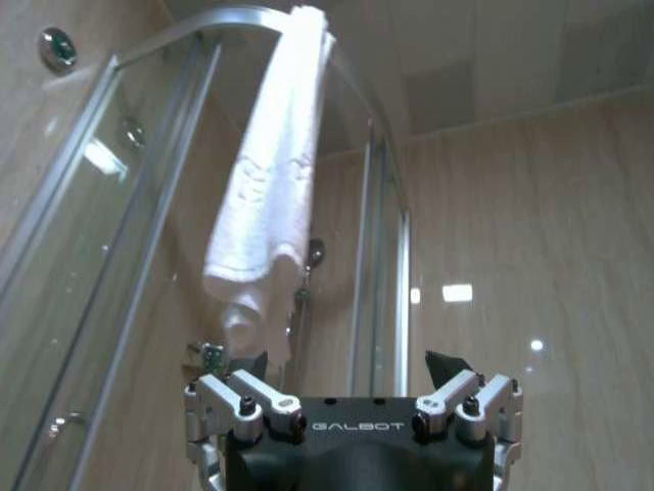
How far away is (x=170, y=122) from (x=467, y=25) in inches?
41.42

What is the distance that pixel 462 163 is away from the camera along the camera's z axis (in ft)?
4.760

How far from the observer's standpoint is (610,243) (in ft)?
3.571

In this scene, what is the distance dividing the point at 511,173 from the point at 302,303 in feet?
3.123

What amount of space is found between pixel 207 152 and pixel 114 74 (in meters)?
0.472

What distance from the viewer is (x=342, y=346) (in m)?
1.339

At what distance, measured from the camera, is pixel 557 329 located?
41.72 inches

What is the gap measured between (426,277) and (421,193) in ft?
1.035

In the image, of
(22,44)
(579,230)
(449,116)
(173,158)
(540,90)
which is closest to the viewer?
(173,158)

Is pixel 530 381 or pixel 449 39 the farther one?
pixel 449 39

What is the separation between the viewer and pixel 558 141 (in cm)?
130.1

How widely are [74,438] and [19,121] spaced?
714 mm

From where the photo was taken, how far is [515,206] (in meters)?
1.275

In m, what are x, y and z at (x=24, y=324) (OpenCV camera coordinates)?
(-0.749, 0.135, 0.805)

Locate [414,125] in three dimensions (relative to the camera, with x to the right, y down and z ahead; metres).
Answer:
(0.393, -0.443, 1.564)

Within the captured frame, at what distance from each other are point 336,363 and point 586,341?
83.0 centimetres

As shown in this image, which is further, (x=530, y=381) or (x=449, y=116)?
(x=449, y=116)

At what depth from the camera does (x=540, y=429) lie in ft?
3.214

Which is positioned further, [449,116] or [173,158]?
[449,116]

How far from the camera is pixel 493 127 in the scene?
145.8 cm

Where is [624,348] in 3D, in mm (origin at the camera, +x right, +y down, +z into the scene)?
(862, 214, 969)

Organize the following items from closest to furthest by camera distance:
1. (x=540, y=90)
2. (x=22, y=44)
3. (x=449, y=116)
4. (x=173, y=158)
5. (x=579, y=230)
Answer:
(x=173, y=158) < (x=22, y=44) < (x=579, y=230) < (x=540, y=90) < (x=449, y=116)

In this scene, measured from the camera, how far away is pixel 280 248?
0.525m
